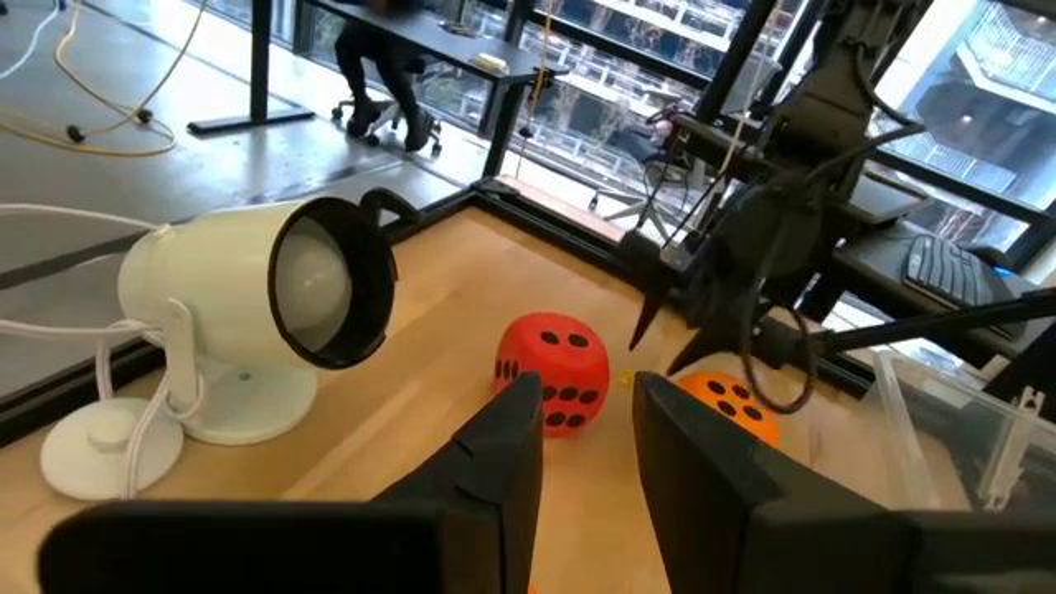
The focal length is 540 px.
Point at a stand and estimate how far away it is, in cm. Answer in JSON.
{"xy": [215, 126], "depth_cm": 300.3}
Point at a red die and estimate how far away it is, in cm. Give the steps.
Pixel: (551, 345)
Edges: (506, 330), (599, 408)
Apparent span = √((599 − 506)² + (408 − 330)²) = 121 px
Real span ≈ 11.3 cm
Depth = focal length × real span ÷ apparent span = 540 × 11.3 ÷ 121 = 50.4 cm
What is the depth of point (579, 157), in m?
3.604
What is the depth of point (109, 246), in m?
2.055
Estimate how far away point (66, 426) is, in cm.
36.0
